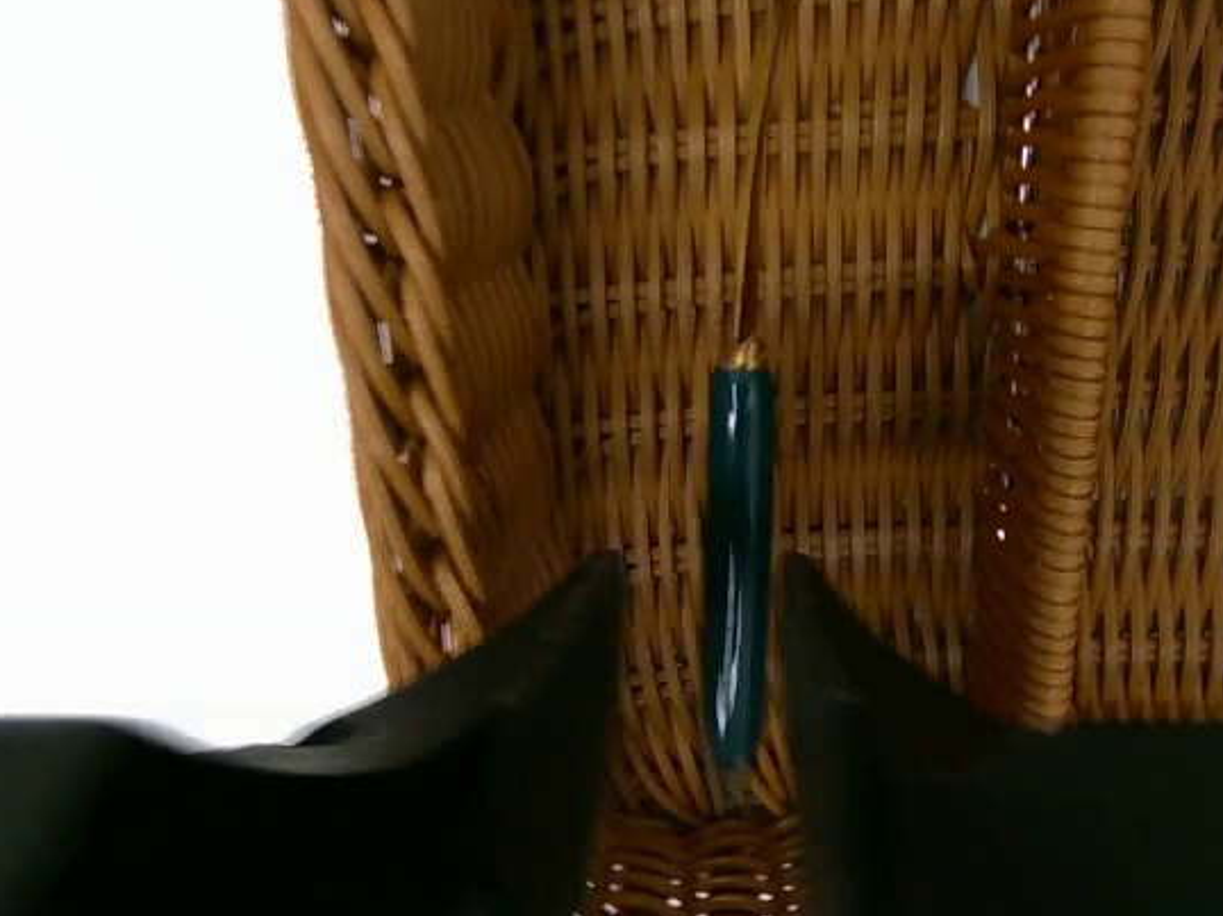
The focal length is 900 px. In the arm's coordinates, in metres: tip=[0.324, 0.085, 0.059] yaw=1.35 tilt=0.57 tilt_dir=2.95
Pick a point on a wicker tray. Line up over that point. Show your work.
Wicker tray: at (1094, 203)
Where the gripper would land: (704, 531)
Gap right in the picture ≈ 0.053 m
Gap up in the picture ≈ 0.059 m
Picture right, in the arm's axes = (cos(yaw), sin(yaw)) = (cos(1.35), sin(1.35)) = (0.219, 0.976)
Picture up, in the arm's axes = (-sin(yaw), cos(yaw)) = (-0.976, 0.219)
Move = gap right × picture right + gap up × picture up = 0.053 × (0.219, 0.976) + 0.059 × (-0.976, 0.219) = (-0.046, 0.065) m
Goal = tip + move = (0.324, 0.085) + (-0.046, 0.065) = (0.278, 0.150) m
Length of the move = √((-0.046)² + 0.065²) = 0.080 m
Already lined up (within 0.02 m)? 0.080 ≥ 0.02, so no
